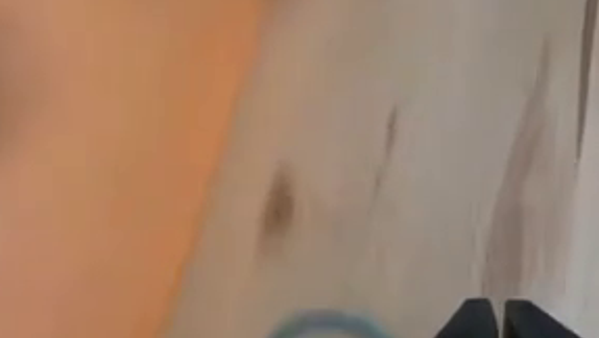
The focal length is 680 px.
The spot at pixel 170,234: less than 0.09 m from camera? no
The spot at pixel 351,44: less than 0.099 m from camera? no
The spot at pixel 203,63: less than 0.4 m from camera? yes
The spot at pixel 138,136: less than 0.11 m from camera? no
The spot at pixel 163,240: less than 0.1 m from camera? no
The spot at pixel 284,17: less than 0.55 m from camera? yes
